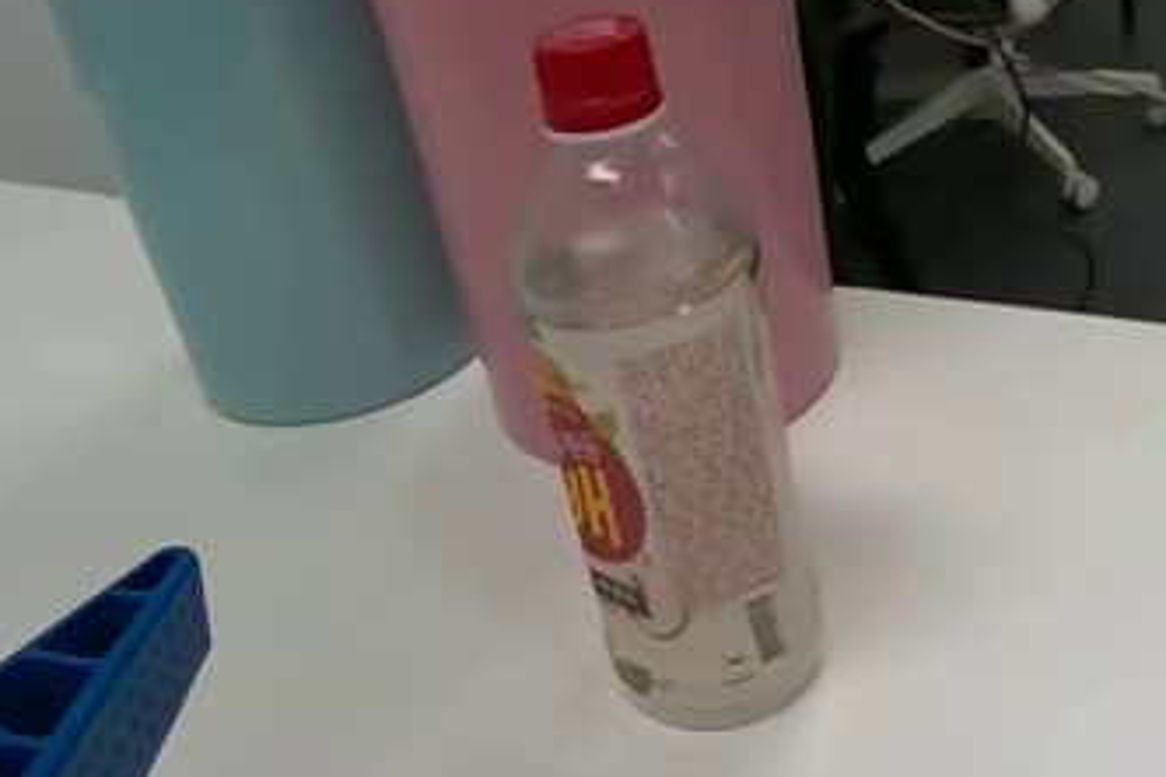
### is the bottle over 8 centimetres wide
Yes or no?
No.

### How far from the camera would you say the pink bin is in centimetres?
Roughly 45.8 centimetres.

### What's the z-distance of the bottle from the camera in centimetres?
Roughly 36.1 centimetres.

